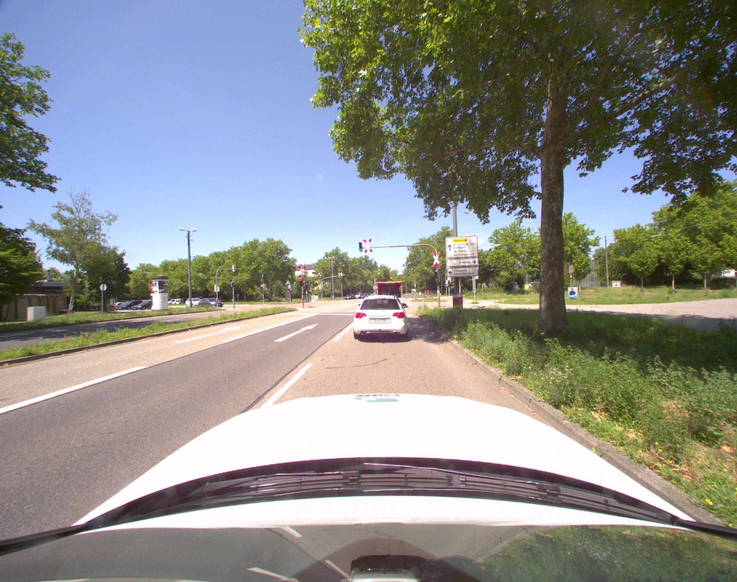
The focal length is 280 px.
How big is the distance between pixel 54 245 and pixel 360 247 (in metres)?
30.4

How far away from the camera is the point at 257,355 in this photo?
6.82 metres

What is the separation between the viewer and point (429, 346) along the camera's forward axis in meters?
7.73

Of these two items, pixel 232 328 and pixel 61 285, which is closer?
pixel 232 328

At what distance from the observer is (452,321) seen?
1002cm

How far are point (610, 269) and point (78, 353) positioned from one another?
75.3 metres

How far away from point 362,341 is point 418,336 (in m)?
2.10

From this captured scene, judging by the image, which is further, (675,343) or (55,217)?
(55,217)

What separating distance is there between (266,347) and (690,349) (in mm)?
9491

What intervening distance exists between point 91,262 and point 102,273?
235 centimetres

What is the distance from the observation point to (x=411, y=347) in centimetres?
755

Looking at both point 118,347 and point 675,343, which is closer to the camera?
point 675,343

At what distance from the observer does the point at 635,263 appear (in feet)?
123

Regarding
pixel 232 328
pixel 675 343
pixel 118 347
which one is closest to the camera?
pixel 675 343

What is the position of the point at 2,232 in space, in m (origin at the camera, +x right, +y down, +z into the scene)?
(-16.58, -2.49, 12.30)

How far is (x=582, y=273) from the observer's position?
38.5 meters

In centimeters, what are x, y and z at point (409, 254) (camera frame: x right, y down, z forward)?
(884, -852, 6863)

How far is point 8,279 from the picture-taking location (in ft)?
73.9

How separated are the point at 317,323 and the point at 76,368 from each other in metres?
8.47

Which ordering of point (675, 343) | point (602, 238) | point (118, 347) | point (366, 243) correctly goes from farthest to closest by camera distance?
1. point (602, 238)
2. point (366, 243)
3. point (118, 347)
4. point (675, 343)

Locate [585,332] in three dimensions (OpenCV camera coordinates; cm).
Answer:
(545, 109, 708)

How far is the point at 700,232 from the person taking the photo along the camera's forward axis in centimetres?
4369

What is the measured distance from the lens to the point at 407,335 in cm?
865
